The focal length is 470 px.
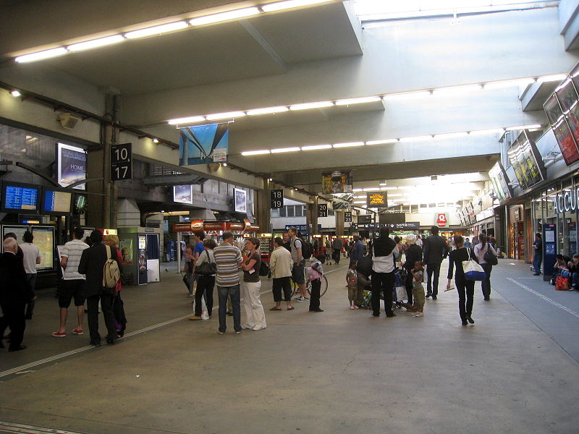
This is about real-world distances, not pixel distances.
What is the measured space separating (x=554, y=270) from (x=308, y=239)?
805 inches

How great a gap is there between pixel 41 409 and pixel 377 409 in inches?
123

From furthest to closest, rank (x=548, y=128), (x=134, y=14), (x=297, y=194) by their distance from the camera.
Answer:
(x=297, y=194) → (x=548, y=128) → (x=134, y=14)

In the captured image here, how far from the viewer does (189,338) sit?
750cm

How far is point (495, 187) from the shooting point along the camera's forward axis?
26.6m

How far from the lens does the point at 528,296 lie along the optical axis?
11570 mm

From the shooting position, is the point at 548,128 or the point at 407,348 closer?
the point at 407,348

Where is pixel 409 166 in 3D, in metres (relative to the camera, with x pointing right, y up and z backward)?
(6.90, 2.90, -27.11)

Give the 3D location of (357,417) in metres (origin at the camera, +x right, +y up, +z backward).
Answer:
(0.58, -1.72, -4.04)

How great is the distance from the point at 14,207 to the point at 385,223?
1660 inches

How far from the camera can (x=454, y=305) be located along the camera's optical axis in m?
10.6

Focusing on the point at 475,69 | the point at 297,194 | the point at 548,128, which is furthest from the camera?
the point at 297,194

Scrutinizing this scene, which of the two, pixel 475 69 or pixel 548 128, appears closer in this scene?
pixel 475 69

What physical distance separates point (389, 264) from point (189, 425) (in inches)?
229

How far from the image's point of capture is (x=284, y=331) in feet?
26.0

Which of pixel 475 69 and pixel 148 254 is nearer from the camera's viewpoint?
pixel 475 69

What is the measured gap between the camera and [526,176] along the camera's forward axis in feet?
60.7

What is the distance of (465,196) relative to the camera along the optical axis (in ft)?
157

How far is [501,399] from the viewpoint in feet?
14.4

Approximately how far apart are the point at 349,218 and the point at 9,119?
35.2 metres

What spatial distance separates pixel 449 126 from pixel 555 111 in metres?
4.59

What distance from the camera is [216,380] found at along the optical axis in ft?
17.0

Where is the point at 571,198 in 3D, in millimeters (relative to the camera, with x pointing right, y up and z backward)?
(8773, 574, -14641)
